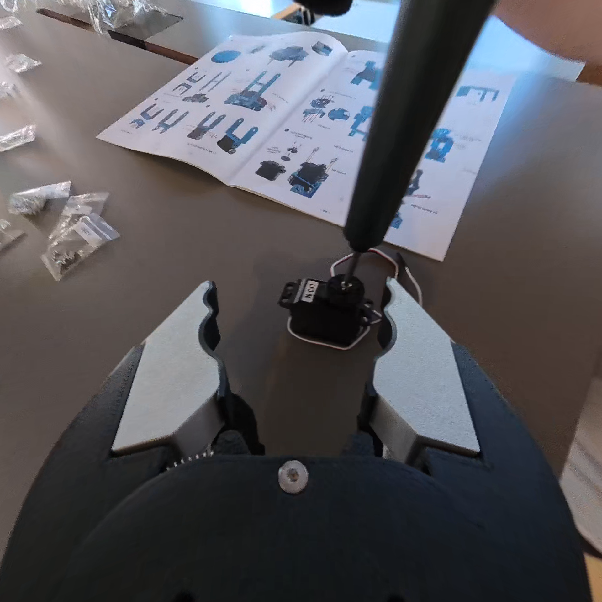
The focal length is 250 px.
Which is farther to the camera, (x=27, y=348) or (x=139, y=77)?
(x=139, y=77)

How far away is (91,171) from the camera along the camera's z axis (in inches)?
11.05

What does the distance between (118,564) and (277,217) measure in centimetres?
22.2

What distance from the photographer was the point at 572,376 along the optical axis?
15.3 centimetres

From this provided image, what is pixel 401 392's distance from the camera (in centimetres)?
7.1

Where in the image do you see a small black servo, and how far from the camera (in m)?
(320, 314), 0.150 m

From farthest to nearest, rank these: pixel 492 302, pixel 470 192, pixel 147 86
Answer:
pixel 147 86, pixel 470 192, pixel 492 302

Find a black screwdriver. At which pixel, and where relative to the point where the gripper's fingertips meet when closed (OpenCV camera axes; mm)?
(391, 130), offset (23, -27, -91)

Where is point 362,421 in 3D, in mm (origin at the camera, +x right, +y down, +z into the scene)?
(36, 69, 145)

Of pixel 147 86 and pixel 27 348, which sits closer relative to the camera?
pixel 27 348

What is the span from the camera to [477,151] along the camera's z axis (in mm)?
244

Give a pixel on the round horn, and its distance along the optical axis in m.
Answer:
(345, 286), 0.136 m

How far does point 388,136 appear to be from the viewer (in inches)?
2.50

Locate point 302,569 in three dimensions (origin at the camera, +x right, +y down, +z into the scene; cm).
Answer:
(0.0, 4.2, 4.0)

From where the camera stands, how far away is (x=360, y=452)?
57 mm

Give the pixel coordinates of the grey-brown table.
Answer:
[169,267]

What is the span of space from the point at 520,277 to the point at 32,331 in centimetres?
37.2

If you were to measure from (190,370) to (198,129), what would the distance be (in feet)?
1.00

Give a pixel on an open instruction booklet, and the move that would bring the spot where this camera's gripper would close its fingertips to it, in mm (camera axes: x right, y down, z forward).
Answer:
(277, 124), offset (-27, -187, 134)

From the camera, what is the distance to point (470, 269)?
0.19 metres

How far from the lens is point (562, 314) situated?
170mm

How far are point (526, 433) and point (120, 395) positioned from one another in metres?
0.11
